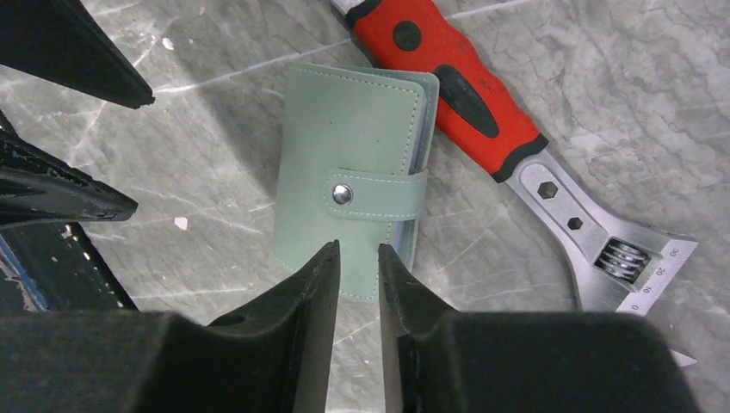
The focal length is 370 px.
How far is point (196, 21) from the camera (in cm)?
20.6
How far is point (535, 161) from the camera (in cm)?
17.1
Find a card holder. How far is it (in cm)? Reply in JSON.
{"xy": [358, 111], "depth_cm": 16.3}
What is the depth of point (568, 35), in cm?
16.9
